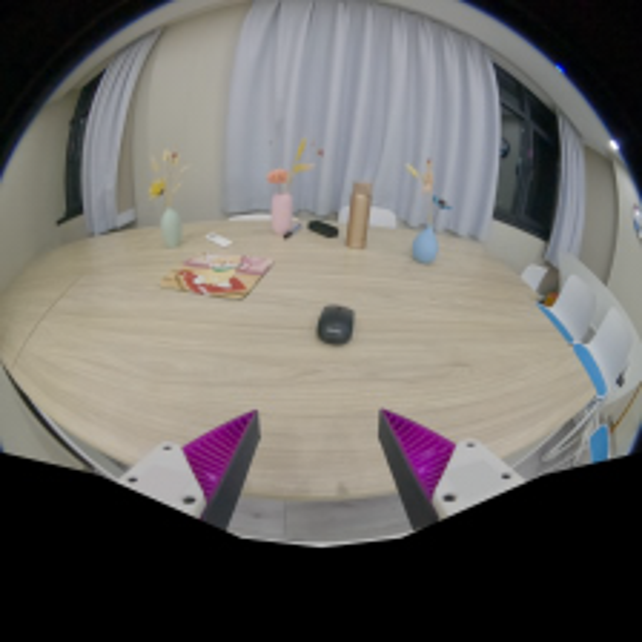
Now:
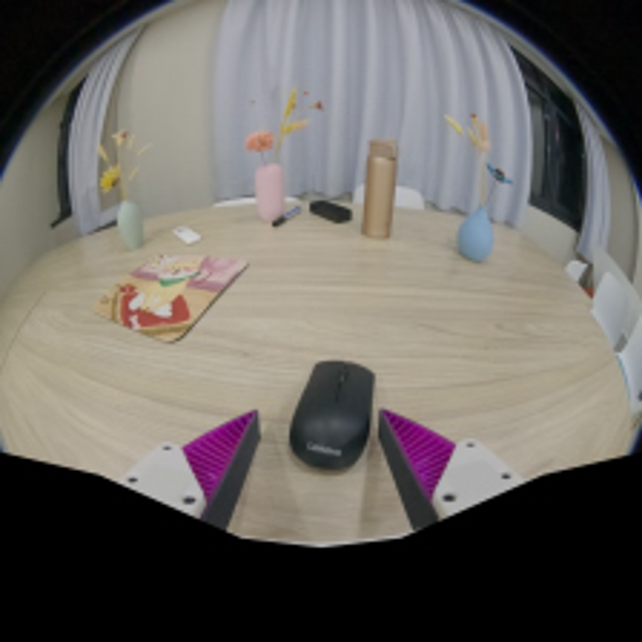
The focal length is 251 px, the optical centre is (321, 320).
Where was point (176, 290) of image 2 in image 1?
[228, 274]
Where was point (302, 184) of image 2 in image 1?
[297, 203]
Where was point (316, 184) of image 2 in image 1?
[308, 204]
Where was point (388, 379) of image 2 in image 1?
[361, 316]
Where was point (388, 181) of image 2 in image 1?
[365, 211]
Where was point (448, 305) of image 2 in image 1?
[398, 287]
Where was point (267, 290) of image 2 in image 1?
[291, 276]
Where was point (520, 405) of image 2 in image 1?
[440, 335]
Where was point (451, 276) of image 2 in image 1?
[403, 272]
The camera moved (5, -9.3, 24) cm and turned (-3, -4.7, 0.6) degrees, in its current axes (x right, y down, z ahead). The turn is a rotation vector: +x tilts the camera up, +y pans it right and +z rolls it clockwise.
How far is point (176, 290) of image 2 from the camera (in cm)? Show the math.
In image 1: (228, 274)
Lens distortion: too large to triangulate
Depth by eye ~ 34.7 cm
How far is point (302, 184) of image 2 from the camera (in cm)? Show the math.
In image 1: (297, 203)
Lens distortion: too large to triangulate
Depth by eye ~ 103.8 cm
